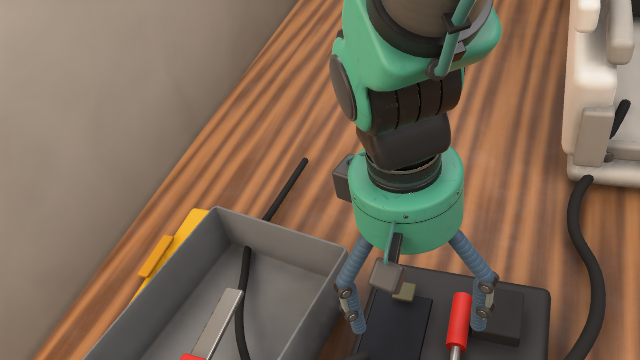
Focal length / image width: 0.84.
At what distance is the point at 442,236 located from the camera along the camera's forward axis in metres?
0.464

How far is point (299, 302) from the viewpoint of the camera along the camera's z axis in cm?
73.7

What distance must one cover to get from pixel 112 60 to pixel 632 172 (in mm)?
1571

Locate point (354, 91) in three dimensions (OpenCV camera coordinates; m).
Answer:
(0.024, -0.061, 0.372)

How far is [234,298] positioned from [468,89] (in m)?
0.629

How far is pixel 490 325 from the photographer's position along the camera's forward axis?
58.7 centimetres

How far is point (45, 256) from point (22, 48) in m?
0.607

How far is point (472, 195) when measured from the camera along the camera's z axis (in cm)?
83.1

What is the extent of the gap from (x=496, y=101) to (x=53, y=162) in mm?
1283

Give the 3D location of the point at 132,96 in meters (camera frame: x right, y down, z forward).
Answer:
(-0.659, -0.293, 1.896)

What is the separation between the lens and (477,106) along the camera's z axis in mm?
985

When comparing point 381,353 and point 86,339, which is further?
point 86,339

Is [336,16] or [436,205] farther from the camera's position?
[336,16]

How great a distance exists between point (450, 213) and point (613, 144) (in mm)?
457

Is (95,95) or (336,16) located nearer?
(336,16)

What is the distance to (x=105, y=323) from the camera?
0.773m

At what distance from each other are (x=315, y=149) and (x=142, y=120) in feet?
3.881

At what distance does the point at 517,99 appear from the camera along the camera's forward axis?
0.980 metres

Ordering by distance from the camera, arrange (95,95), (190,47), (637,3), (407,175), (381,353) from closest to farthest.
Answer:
(407,175) → (381,353) → (637,3) → (95,95) → (190,47)

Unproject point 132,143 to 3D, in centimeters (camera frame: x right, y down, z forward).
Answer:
(-66.8, -13.0, 192.3)

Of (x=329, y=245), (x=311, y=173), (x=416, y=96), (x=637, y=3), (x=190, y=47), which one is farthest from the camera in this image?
(x=190, y=47)

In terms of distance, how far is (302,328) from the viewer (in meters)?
0.617

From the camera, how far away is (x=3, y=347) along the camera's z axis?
4.990 ft
